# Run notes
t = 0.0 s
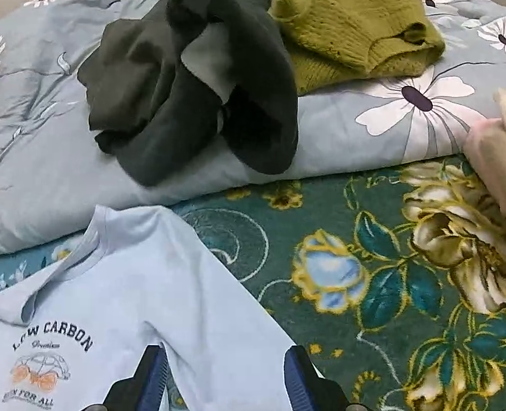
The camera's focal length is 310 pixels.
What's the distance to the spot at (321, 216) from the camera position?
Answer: 32.1cm.
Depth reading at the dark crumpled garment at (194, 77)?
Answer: 26.5cm.
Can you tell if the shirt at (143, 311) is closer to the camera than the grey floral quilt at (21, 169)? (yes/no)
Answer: Yes.
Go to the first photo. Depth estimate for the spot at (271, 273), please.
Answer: 29.3cm.
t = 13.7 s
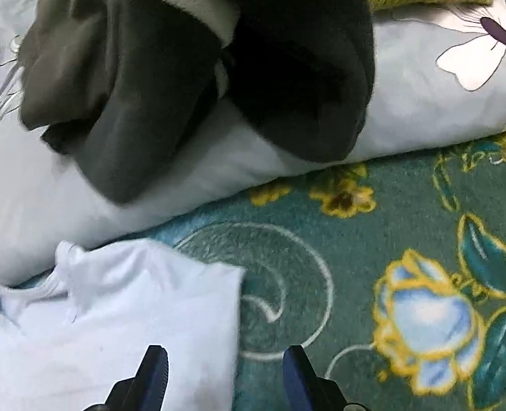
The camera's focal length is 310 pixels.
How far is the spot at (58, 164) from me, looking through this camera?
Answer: 25.5cm.
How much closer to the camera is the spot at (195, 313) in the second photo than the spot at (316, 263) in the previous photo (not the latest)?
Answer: 10.5cm.
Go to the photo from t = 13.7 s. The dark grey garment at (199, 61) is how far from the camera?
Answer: 14.7cm.
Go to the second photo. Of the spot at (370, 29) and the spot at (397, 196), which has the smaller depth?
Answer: The spot at (370, 29).
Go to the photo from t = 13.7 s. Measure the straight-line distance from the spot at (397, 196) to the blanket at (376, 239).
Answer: 3.4cm.
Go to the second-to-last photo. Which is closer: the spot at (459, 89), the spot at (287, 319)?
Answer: The spot at (287, 319).
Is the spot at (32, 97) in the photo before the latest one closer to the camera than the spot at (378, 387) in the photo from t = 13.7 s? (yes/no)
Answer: No.
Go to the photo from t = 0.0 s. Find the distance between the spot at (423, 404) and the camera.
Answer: 19.4cm.
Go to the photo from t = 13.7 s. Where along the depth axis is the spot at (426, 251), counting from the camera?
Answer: 17.4cm.
